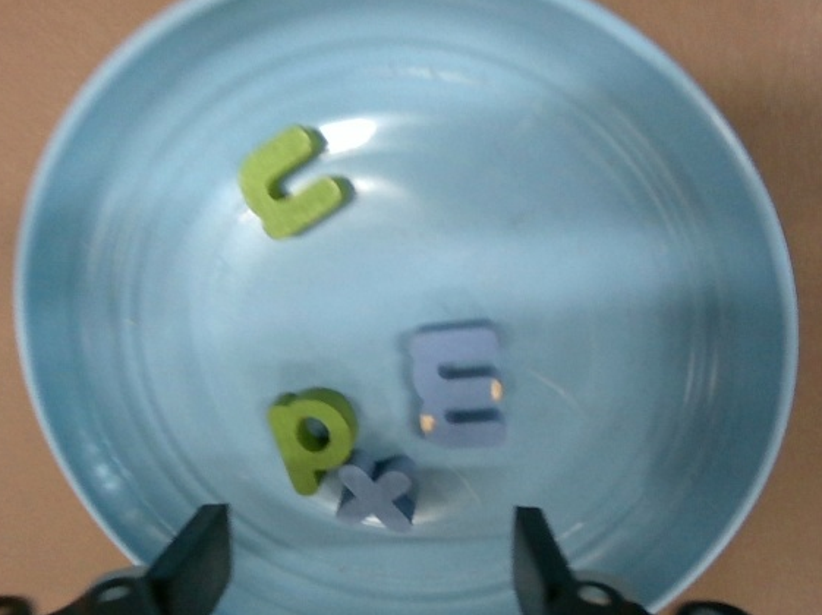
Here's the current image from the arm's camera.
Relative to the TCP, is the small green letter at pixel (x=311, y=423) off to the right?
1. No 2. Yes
1. No
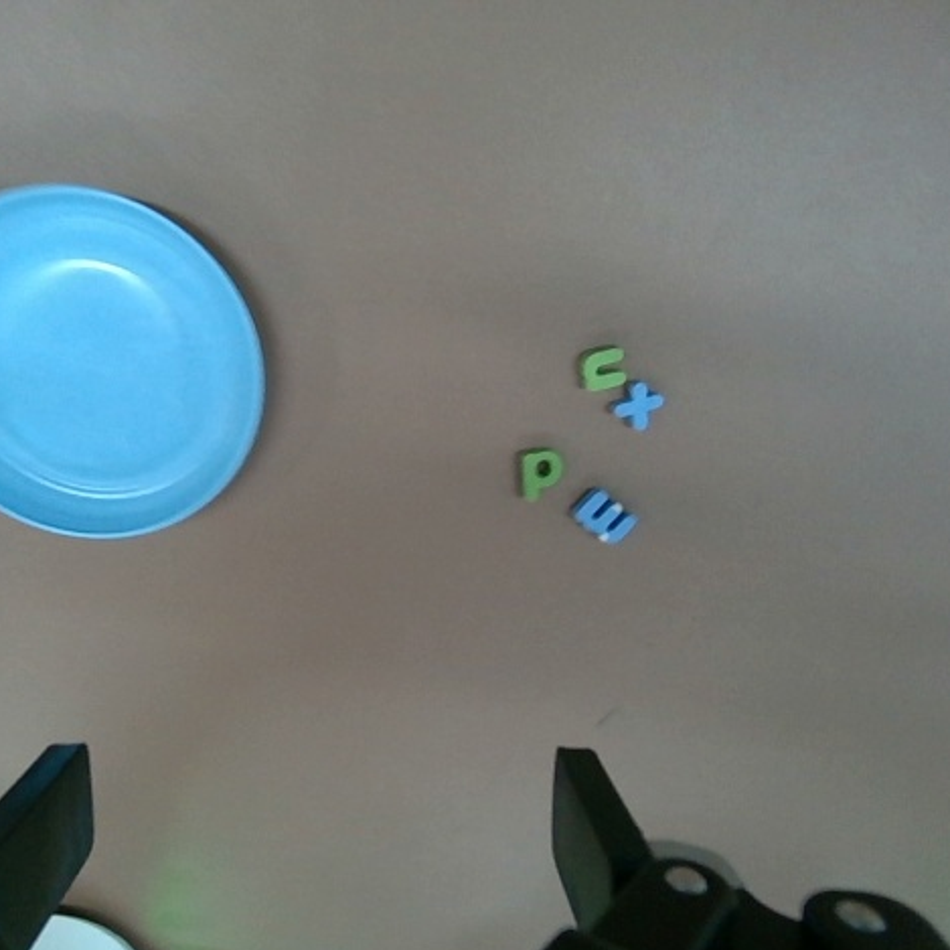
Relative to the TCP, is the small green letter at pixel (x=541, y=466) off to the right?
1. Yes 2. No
1. Yes
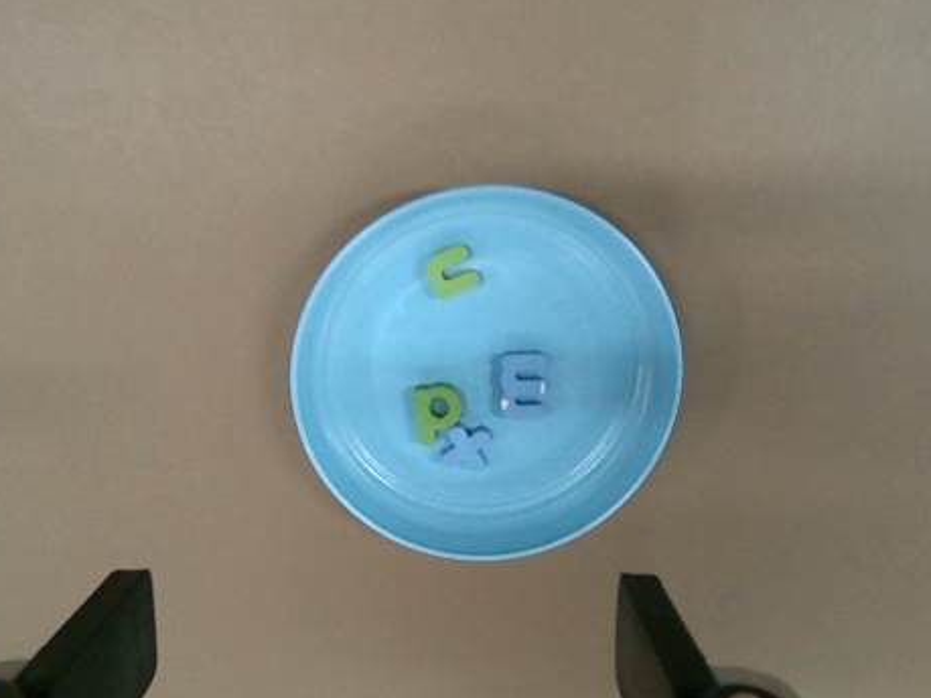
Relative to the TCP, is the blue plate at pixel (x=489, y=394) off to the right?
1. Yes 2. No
1. Yes
